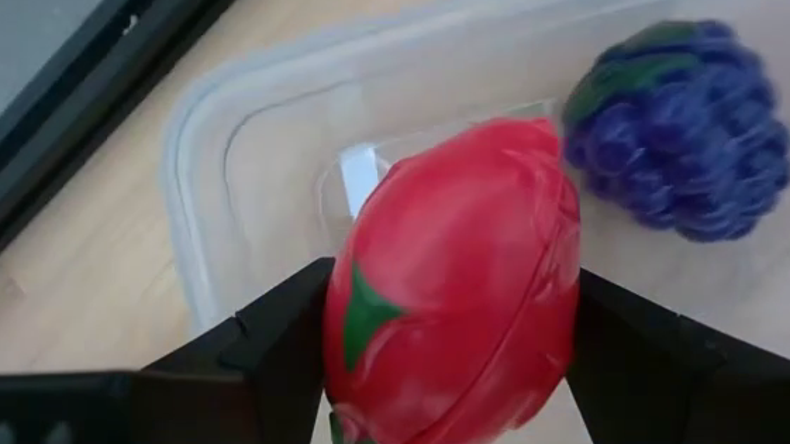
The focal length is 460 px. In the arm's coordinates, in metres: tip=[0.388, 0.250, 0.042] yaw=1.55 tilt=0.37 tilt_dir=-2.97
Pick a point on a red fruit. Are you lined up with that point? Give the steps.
Red fruit: pixel (452, 284)
Where the gripper would land: (445, 282)
Error right in the picture: about 0.000 m
Error up in the picture: about 0.005 m
Picture right, in the arm's axes = (cos(yaw), sin(yaw)) = (cos(1.55), sin(1.55)) = (0.021, 1.000)
Picture up, in the arm's axes = (-sin(yaw), cos(yaw)) = (-1.000, 0.021)
Move = error right * picture right + error up * picture up = 0.000 * (0.021, 1.000) + 0.005 * (-1.000, 0.021) = (-0.005, 0.000) m
Target = tip + move = (0.388, 0.250) + (-0.005, 0.000) = (0.383, 0.250) m
Distance to move = sqrt((-0.005)^2 + 0.000^2) = 0.005 m
Lined up (within 0.02 m)? 0.005 < 0.02, so yes
